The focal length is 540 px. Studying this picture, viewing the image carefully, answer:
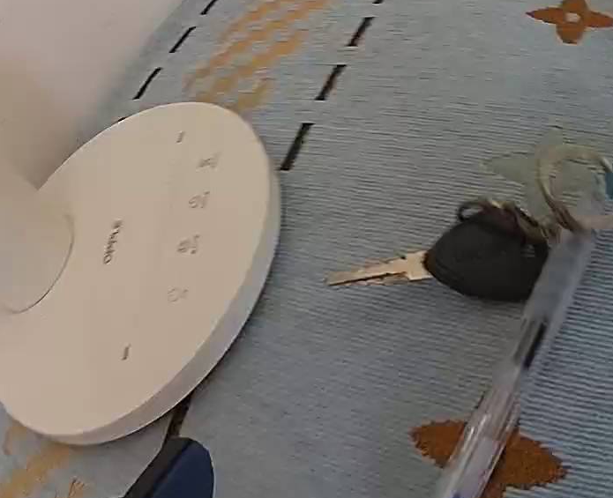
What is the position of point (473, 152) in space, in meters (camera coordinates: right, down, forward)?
(0.058, -0.035, 0.185)

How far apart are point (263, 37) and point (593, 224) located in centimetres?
20.3

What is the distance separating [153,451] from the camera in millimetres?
170

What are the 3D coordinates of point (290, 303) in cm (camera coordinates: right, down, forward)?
(-0.5, 1.8, 18.0)

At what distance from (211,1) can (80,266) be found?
207 millimetres

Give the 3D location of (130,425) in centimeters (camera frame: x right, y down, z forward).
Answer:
(-6.0, 5.6, 16.7)

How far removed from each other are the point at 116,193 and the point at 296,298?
0.101 meters

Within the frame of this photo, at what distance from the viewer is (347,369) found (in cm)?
16.0

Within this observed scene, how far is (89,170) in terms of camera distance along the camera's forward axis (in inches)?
9.63

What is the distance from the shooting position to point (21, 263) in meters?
0.204

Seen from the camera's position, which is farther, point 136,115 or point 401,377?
point 136,115

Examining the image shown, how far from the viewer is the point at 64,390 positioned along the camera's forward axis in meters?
0.181

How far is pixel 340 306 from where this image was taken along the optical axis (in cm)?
17.3

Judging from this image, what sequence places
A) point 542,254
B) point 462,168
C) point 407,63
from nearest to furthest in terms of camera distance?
point 542,254, point 462,168, point 407,63

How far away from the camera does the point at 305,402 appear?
0.160 meters

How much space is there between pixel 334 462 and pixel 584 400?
72 mm

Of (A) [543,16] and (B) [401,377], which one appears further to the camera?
(A) [543,16]

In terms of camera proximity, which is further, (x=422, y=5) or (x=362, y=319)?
(x=422, y=5)

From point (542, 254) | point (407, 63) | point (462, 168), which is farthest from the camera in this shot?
point (407, 63)

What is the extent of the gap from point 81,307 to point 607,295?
185mm

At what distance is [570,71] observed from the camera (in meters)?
0.190

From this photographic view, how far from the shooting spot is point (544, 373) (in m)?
0.135

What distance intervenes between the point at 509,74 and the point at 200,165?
12.8cm
